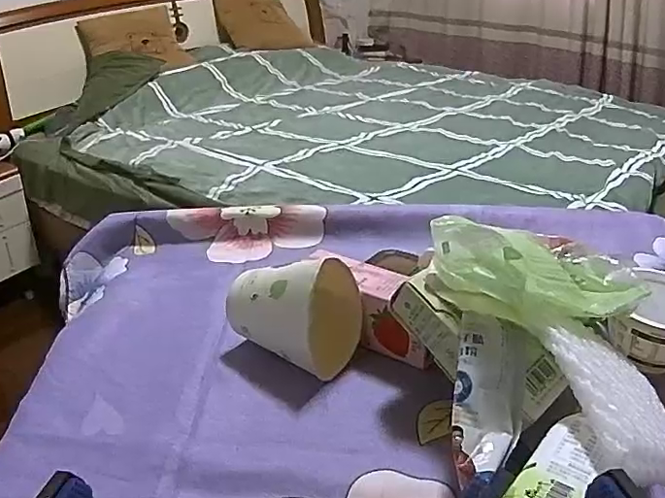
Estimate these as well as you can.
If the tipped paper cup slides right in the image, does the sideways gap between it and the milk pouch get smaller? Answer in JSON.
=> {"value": "yes"}
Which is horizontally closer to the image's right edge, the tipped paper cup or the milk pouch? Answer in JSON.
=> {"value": "the milk pouch"}
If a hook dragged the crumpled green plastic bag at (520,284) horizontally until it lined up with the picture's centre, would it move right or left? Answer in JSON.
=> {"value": "left"}
